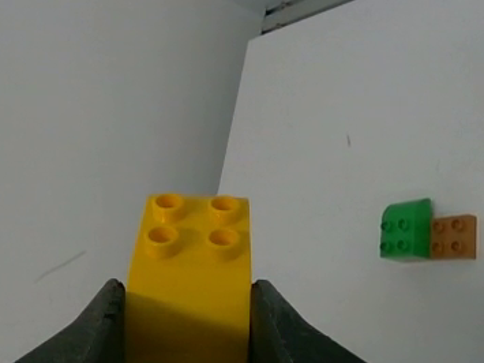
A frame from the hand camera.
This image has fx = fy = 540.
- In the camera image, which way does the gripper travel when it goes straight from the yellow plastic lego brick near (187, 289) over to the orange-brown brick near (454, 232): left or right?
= right
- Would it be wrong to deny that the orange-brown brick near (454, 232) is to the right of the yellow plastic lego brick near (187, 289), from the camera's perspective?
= yes
